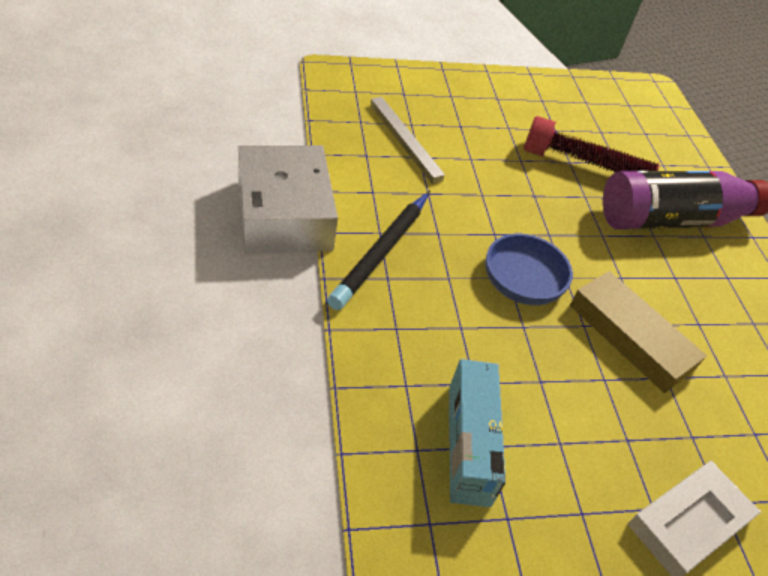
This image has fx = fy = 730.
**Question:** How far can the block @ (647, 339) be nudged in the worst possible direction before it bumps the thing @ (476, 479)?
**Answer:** 4.0 in

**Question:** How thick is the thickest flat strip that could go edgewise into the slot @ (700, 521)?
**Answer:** 0.7 in

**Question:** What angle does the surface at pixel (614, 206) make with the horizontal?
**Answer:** 90°

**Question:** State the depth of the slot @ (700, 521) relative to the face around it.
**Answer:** 0.2 in

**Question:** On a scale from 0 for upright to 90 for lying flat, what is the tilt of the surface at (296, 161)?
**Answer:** 90°

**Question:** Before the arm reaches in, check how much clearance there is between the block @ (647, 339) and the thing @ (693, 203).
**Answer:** 2.2 in

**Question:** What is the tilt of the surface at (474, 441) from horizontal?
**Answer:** 0°

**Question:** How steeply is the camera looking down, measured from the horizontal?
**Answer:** 48°

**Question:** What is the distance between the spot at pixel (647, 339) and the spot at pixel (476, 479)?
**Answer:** 6.9 in

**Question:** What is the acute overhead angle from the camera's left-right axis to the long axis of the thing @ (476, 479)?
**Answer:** 87°

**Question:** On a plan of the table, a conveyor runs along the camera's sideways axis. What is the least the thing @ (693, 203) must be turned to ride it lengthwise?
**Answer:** 10°

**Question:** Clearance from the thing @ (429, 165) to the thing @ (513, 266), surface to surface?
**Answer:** 3.2 in

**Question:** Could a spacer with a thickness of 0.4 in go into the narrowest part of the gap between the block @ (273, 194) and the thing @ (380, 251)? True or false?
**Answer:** true

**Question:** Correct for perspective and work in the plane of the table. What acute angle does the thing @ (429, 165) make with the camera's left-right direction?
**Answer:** 62°

